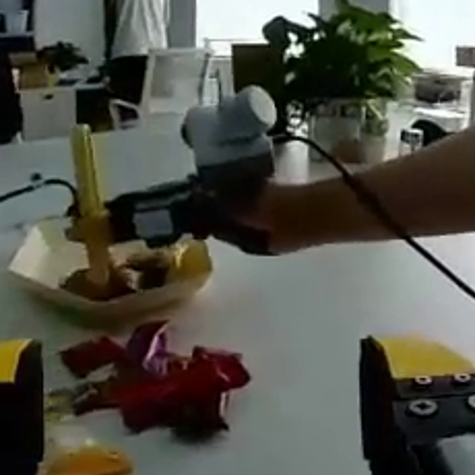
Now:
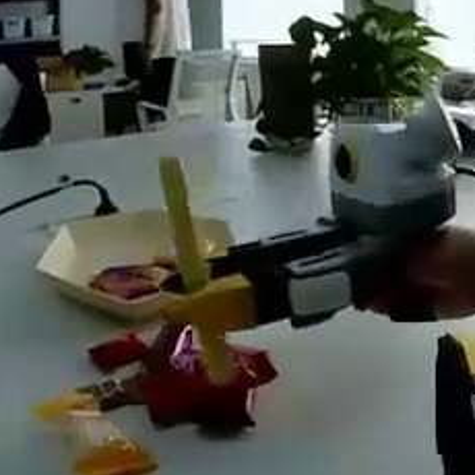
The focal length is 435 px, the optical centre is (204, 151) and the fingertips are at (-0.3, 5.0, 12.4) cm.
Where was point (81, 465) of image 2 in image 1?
[56, 470]
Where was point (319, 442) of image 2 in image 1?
[291, 446]
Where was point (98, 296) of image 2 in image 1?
[70, 298]
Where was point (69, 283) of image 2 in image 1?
[41, 285]
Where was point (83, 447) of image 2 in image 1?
[58, 451]
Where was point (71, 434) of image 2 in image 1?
[47, 439]
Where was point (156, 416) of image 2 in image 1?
[129, 420]
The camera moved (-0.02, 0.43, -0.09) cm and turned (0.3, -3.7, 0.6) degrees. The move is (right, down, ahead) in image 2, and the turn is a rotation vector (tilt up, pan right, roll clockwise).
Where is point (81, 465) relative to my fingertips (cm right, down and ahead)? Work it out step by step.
In image 1: (56, 470)
Lens distortion: too large to triangulate
Depth by eye ≈ 18.3 cm
Right of the camera ≈ -6.6 cm
Down from the camera ≈ 17.0 cm
From the fingertips = (right, down, depth) − fingertips = (-6.6, 17.0, 18.3) − (-0.3, 5.0, 12.4) = (-6.3, 12.0, 5.9) cm
Between the fingers? no
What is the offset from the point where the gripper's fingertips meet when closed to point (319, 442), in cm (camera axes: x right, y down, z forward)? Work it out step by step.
In image 1: (291, 446)
Lens distortion: too large to triangulate
Depth by eye ≈ 21.3 cm
Right of the camera ≈ 6.9 cm
Down from the camera ≈ 17.6 cm
From the fingertips = (right, down, depth) − fingertips = (6.9, 17.6, 21.3) − (-0.3, 5.0, 12.4) = (7.2, 12.6, 8.9) cm
Between the fingers? no
